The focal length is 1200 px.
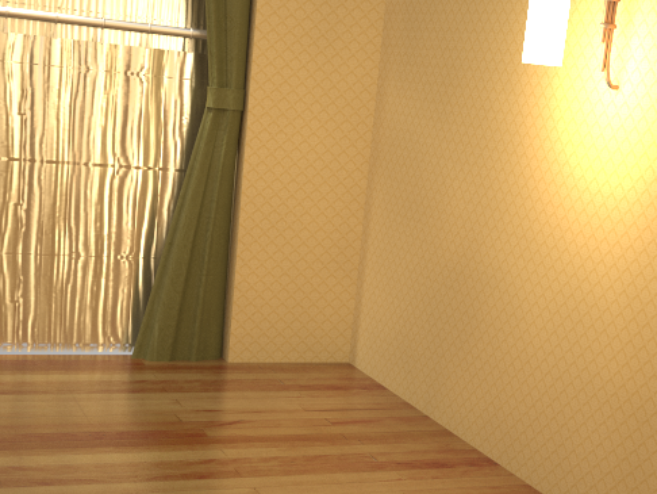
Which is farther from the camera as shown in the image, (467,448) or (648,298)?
(467,448)

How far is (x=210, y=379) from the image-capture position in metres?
4.76

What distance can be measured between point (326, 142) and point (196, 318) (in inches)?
35.8

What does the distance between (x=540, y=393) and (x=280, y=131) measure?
5.69 feet

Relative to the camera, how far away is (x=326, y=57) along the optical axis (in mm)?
4992

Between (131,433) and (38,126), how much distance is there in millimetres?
1441

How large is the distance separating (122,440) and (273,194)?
1460 mm

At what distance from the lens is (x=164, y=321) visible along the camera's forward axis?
4.95 m

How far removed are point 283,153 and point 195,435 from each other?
1.42m

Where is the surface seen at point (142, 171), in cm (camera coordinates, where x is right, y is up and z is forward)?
(-76, 31, 498)

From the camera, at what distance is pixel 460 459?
404 centimetres

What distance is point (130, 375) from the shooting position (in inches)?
185

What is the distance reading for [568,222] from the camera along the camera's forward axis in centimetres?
370

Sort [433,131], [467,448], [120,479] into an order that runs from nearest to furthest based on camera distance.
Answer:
1. [120,479]
2. [467,448]
3. [433,131]

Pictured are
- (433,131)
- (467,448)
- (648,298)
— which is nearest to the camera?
(648,298)

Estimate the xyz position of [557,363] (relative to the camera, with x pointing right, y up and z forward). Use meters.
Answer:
(0.72, -0.36, 3.72)

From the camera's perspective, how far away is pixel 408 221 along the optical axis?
187 inches

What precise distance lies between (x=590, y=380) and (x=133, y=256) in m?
2.19

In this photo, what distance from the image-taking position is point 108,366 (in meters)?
4.82

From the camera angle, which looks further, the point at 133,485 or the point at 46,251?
the point at 46,251

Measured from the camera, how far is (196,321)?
500 cm

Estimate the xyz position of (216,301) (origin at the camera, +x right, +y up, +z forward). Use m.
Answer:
(-0.47, -0.23, 5.04)
